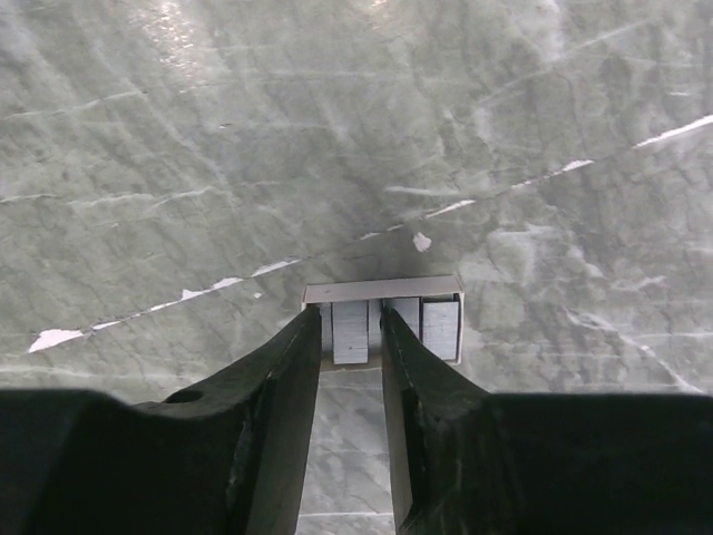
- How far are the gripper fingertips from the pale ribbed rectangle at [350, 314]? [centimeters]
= 0.3
